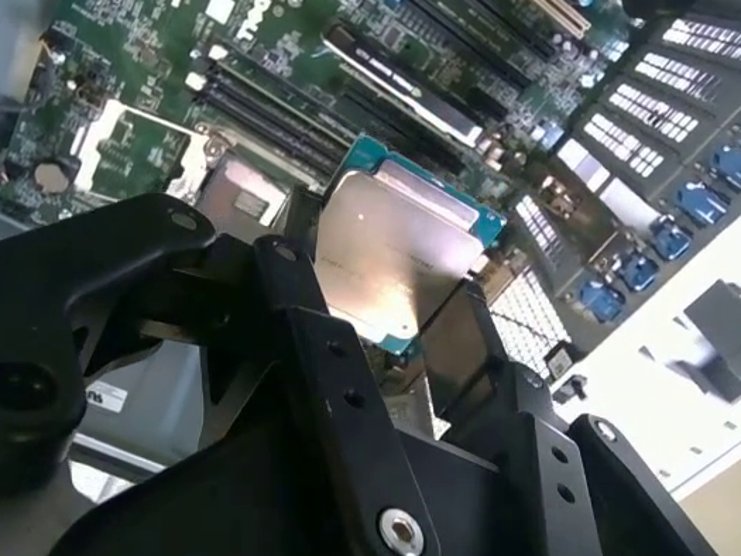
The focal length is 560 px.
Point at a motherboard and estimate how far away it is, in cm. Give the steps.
Location: (194, 55)
Endpoints: (34, 83), (597, 83)
Span in pixels = 597 − 34 = 563 px
Physical span ≈ 33.4 cm
Depth = focal length × physical span / span in pixels = 560 × 33.4 / 563 = 33.2 cm
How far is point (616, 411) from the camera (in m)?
0.51
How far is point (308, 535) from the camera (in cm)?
6.6
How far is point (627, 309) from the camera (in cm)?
25.3
